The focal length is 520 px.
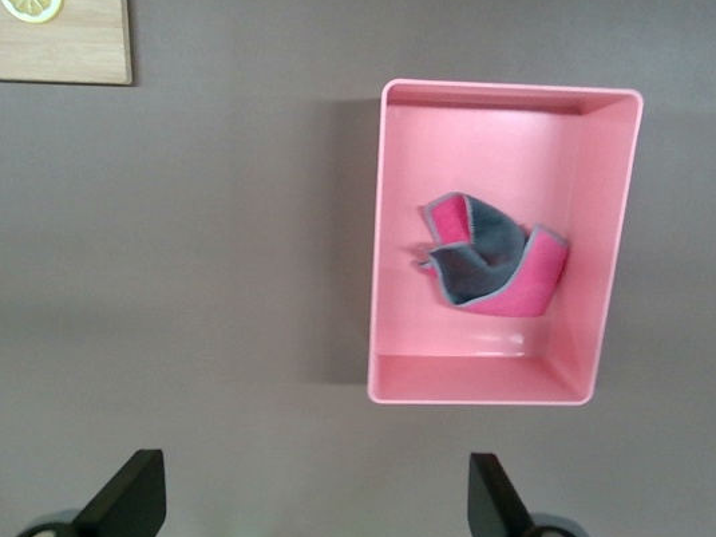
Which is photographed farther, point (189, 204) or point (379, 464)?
point (379, 464)

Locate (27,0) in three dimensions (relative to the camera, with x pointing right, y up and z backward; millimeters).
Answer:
(-326, 264, -510)

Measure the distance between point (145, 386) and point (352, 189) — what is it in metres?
0.354

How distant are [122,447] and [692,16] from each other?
0.838 m

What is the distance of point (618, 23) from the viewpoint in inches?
21.77

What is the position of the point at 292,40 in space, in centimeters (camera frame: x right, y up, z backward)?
(-6.9, 23.9, -54.4)

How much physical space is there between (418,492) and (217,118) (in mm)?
539

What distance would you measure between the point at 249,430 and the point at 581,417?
43.5 cm

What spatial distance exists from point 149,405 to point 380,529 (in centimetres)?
35.7

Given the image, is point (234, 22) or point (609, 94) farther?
point (234, 22)

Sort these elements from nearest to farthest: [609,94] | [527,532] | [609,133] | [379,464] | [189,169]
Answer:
1. [527,532]
2. [609,94]
3. [609,133]
4. [189,169]
5. [379,464]

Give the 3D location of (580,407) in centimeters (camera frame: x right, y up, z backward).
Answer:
(29.1, -18.2, -67.3)

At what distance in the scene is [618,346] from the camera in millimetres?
653

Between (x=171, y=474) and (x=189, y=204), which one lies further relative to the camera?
(x=171, y=474)

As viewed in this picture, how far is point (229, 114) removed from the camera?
561 mm

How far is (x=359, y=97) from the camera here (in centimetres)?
56.2

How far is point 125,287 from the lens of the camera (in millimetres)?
606

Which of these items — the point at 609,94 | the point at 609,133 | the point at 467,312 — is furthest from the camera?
the point at 467,312

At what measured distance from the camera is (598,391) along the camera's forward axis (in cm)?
66.9

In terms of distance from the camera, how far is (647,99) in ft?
1.887

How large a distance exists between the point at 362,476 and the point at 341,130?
0.445 metres

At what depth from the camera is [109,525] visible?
0.375 feet

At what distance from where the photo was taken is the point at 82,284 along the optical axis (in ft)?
1.978
